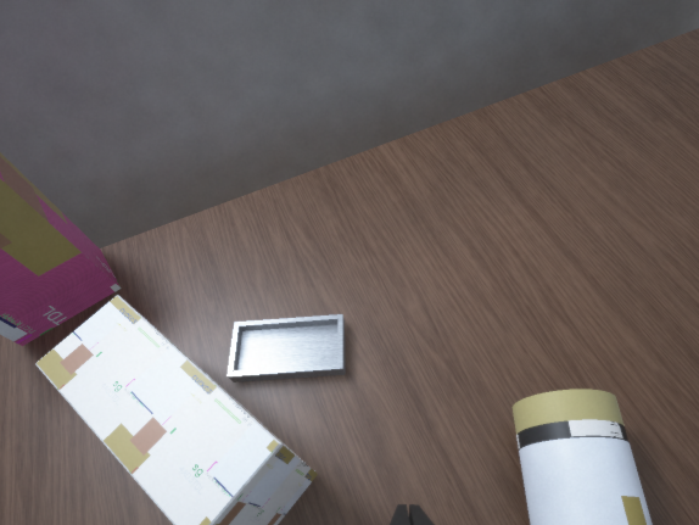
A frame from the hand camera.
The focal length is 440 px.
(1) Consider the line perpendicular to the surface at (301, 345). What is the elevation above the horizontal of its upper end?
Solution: 90°
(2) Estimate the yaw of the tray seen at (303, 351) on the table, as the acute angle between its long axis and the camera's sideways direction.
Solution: 1°
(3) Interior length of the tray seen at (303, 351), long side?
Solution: 67 mm
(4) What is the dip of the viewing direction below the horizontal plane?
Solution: 55°
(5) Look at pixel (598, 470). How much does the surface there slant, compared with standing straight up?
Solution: 89°
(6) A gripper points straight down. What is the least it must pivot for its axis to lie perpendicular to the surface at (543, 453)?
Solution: 49°
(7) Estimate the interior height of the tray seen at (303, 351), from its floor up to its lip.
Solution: 8 mm
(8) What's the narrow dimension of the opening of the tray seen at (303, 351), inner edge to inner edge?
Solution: 32 mm
